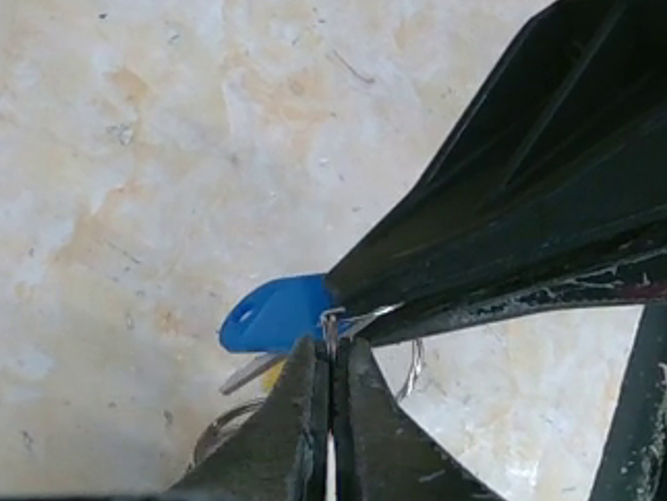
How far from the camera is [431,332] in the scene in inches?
6.23

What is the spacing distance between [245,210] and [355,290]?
217 millimetres

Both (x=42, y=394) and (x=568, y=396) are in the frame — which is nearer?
(x=42, y=394)

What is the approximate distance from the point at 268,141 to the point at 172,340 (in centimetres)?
10.6

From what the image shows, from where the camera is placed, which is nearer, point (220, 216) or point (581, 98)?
point (581, 98)

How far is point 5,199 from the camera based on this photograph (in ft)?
1.106

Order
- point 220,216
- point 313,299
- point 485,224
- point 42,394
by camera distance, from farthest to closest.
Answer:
1. point 220,216
2. point 42,394
3. point 313,299
4. point 485,224

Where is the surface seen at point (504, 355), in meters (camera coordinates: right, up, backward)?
(0.080, -0.049, -0.381)

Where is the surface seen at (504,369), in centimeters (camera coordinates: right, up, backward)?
(8.0, -5.6, -37.8)

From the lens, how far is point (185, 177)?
1.195 feet

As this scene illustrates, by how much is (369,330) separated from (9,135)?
9.70 inches

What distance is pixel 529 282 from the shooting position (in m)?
0.145

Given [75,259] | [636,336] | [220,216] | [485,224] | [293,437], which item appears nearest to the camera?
[293,437]

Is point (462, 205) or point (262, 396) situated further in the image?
point (262, 396)

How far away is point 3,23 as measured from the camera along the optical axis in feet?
1.192

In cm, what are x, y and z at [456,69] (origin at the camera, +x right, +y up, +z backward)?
(6.5, 9.6, -43.2)

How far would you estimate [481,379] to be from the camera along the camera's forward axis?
0.373 m

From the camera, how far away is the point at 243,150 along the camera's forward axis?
378mm

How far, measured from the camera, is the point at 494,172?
0.160m

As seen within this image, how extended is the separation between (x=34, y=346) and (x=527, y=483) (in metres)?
0.220

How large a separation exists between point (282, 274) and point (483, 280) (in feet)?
0.722

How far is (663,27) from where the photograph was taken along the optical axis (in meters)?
0.147

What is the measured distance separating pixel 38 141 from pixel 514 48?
0.244 m
